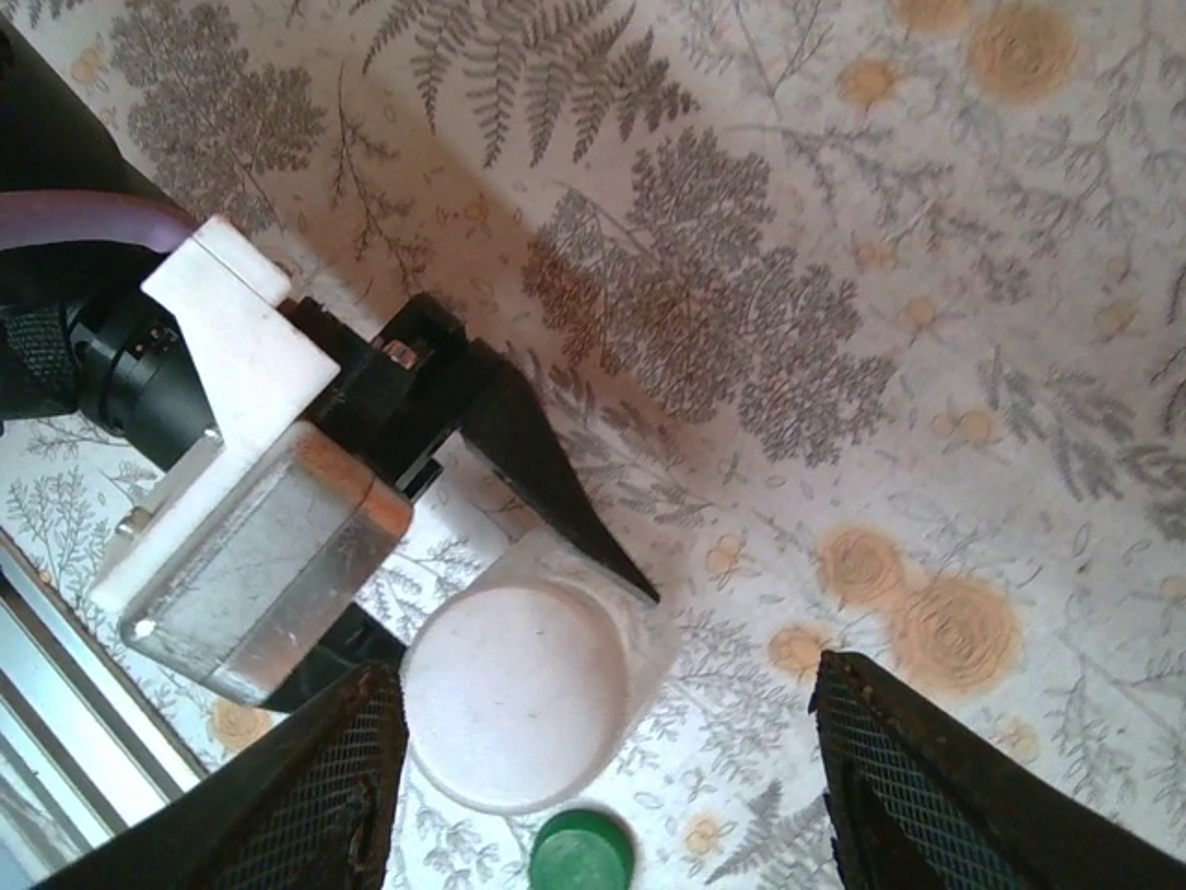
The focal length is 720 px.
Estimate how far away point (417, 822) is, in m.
0.295
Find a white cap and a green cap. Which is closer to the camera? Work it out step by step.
White cap: pixel (516, 686), depth ≈ 11.8 cm
Green cap: pixel (582, 851), depth ≈ 27.4 cm
Depths: 11.8 < 27.4
Closer: white cap
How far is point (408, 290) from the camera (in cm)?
30.3
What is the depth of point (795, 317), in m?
0.279
